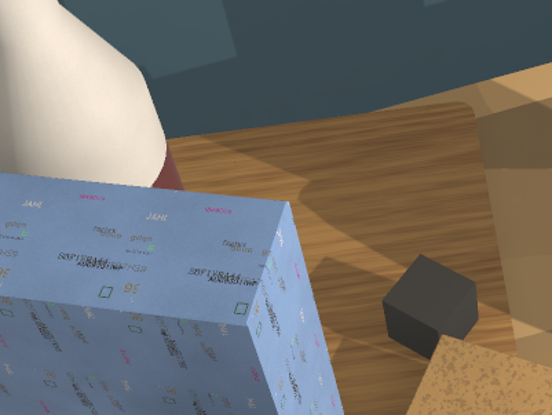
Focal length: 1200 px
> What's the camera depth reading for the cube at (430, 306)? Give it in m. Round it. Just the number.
0.62
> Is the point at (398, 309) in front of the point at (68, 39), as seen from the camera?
no
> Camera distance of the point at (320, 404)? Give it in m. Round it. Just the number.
0.55
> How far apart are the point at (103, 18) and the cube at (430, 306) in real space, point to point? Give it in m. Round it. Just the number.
0.58
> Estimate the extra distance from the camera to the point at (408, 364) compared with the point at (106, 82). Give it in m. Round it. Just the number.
0.13
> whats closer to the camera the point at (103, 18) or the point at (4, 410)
point at (4, 410)
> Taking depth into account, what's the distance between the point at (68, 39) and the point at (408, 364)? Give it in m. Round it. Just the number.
0.26
